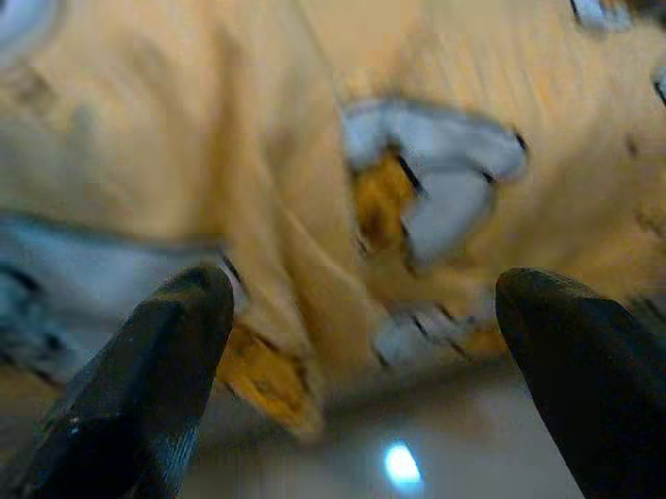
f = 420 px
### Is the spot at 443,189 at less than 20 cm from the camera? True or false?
False.

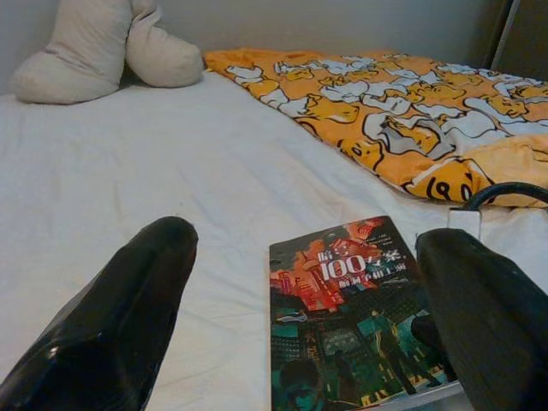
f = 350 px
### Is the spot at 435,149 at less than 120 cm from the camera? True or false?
True.

